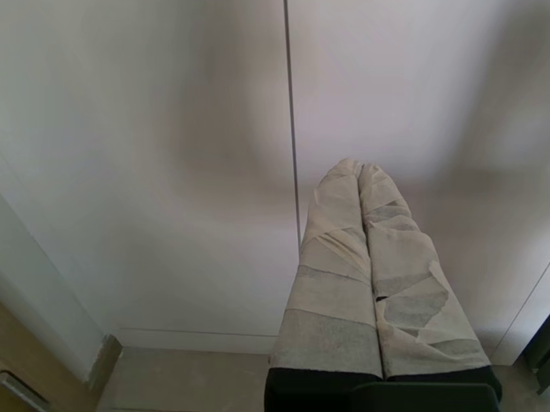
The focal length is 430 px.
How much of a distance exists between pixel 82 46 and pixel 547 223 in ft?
2.371

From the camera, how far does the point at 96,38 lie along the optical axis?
0.533m

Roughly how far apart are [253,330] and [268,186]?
1.613 ft

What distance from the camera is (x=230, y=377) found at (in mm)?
1104

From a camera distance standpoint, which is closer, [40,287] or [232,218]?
[232,218]

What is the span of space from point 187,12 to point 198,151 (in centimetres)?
20.5

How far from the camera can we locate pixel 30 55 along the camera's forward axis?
1.836ft

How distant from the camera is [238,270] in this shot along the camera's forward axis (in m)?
0.865

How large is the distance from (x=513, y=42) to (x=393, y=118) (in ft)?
0.541

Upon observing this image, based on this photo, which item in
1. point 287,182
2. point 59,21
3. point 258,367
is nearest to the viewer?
point 59,21

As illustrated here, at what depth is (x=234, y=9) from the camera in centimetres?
48.5

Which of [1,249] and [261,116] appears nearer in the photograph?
[261,116]

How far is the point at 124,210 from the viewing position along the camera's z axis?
0.763m

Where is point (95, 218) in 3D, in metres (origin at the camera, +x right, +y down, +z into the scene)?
(-0.309, 0.021, 0.785)

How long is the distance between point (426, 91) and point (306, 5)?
0.181m

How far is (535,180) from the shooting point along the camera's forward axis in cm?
60.7

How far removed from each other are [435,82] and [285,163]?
0.787 ft

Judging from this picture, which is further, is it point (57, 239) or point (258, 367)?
point (258, 367)

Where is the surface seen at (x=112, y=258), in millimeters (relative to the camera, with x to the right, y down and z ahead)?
(-313, 100, 874)

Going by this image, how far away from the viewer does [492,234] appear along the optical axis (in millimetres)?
702

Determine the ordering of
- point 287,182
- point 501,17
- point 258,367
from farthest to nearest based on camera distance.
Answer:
point 258,367 → point 287,182 → point 501,17

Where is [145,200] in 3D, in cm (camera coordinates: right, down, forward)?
(-21.2, -1.1, 73.8)

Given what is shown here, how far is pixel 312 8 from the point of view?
1.548 feet
